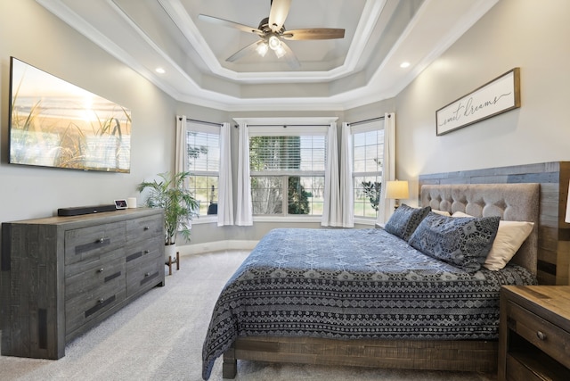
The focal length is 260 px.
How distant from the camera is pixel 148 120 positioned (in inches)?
145

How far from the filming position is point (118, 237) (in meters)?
2.39

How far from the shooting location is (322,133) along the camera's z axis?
4.85m

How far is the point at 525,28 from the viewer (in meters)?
1.83

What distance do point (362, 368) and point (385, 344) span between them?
31 centimetres

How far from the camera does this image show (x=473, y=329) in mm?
1536

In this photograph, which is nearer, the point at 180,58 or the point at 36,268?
the point at 36,268

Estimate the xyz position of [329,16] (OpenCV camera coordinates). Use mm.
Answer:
(591, -2283, 3355)

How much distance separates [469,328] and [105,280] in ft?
9.06

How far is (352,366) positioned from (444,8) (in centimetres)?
300

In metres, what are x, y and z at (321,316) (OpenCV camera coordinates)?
(0.23, 0.78, 1.58)

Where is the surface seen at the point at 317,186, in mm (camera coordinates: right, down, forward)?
(633, -87, 4969)

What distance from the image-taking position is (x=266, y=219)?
4.93 m

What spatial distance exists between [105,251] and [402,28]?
11.8 ft

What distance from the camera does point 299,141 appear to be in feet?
16.3

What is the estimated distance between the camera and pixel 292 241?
2.47 m

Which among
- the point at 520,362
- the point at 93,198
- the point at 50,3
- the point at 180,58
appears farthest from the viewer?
the point at 180,58

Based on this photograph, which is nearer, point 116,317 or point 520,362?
point 520,362

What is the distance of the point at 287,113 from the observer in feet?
15.8

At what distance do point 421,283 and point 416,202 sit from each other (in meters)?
2.18

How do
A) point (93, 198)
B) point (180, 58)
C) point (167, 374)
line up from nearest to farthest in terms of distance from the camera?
point (167, 374) < point (93, 198) < point (180, 58)

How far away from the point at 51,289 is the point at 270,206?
3549 mm

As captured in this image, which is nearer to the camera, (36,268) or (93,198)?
(36,268)
